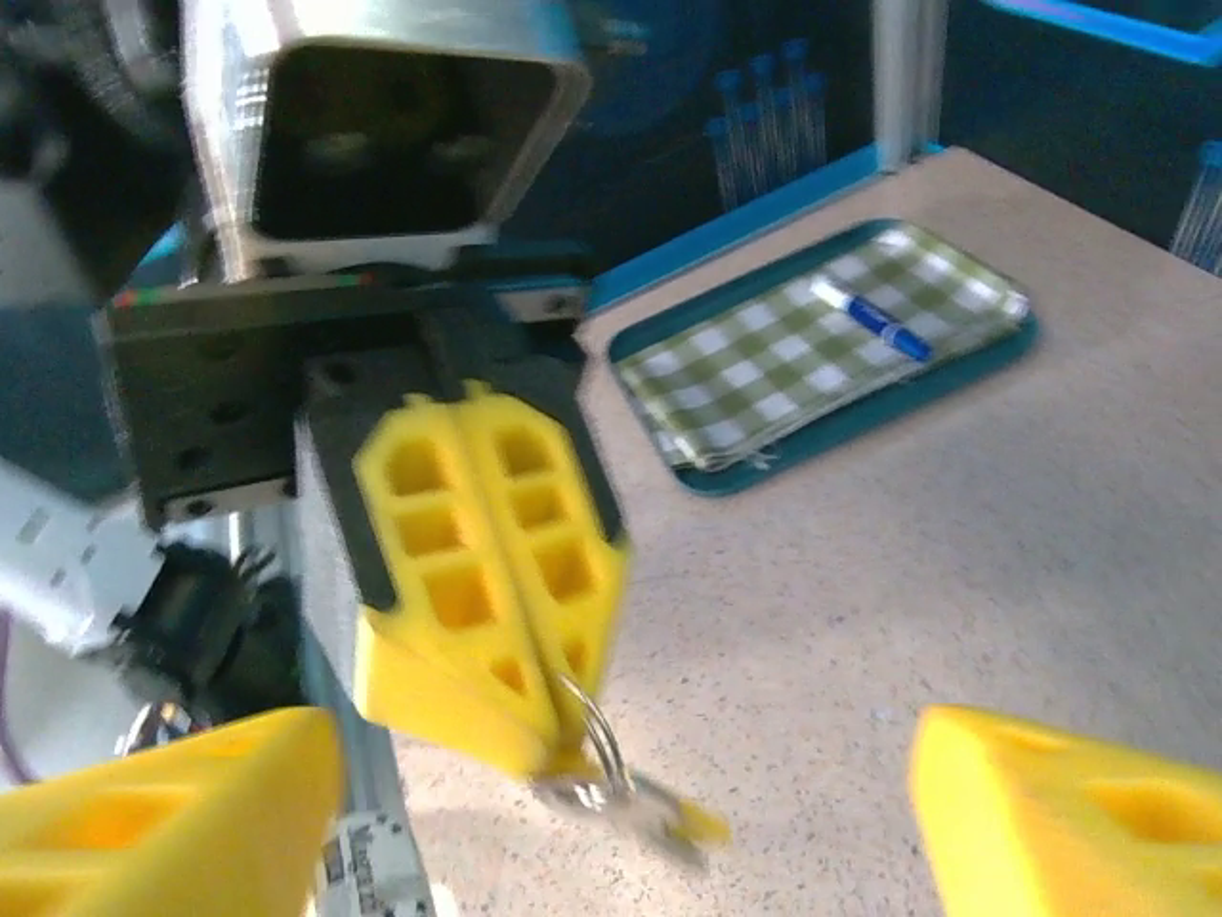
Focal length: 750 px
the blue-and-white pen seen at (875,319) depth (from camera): 605 millimeters
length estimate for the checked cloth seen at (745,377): 309 millimeters
